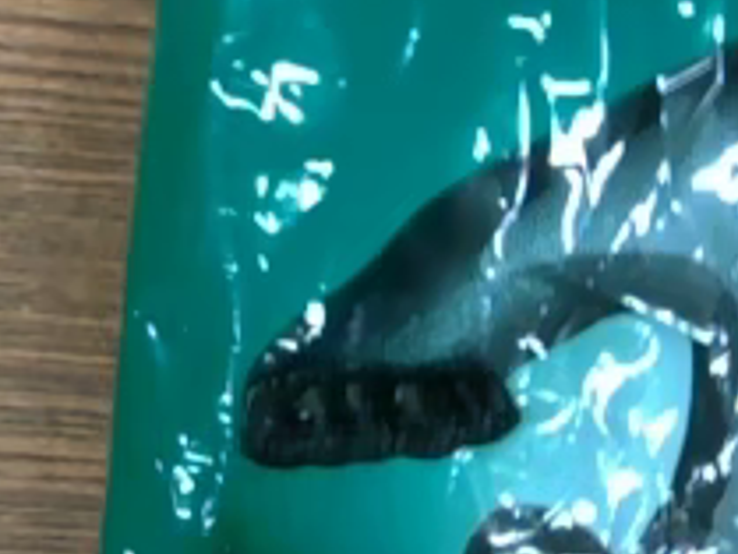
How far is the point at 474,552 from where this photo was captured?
10.9cm

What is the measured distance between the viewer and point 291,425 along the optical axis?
0.103 m

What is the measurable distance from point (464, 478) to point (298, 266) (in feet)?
0.083

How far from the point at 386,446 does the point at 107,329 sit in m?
0.031

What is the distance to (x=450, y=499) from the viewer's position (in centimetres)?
10.7

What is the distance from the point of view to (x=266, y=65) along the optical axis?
9.5cm

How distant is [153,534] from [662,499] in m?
0.048

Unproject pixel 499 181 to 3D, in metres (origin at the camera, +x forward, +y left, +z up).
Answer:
(0.100, -0.011, 0.008)

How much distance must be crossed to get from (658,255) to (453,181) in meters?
0.020

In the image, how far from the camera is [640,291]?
0.344 feet

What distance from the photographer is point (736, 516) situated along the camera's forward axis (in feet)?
0.373

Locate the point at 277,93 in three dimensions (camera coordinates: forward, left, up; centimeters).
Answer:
(9.5, 0.8, 1.5)

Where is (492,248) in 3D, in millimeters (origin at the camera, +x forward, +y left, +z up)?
(101, -10, 2)

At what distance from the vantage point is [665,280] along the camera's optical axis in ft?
0.344

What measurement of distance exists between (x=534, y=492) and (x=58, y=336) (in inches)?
1.91

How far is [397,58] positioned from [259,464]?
0.038 meters

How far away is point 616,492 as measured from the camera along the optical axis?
11.0 centimetres

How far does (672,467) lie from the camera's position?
111 millimetres
